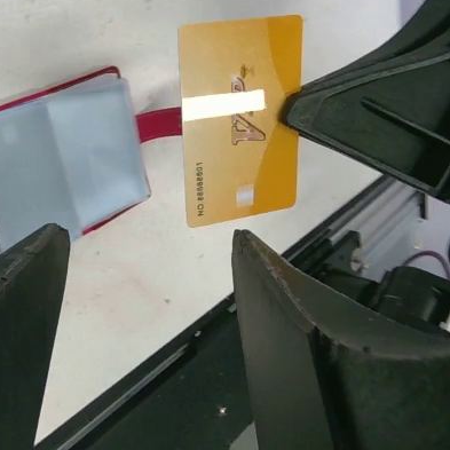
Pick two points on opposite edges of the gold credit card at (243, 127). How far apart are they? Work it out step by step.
True span ≈ 8.4 cm
Edges: (239, 20), (247, 216)
Apparent span = √((247 - 239)² + (216 - 20)²) = 196 px
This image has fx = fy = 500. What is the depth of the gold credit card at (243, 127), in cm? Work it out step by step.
Depth = focal length × true span / apparent span = 500 × 8.4 / 196 = 21.4 cm
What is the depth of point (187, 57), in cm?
19.0
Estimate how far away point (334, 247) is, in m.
0.593
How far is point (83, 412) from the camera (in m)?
0.377
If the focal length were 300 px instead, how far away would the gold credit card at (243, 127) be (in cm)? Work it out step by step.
Depth = focal length × true span / apparent span = 300 × 8.4 / 196 = 12.9 cm
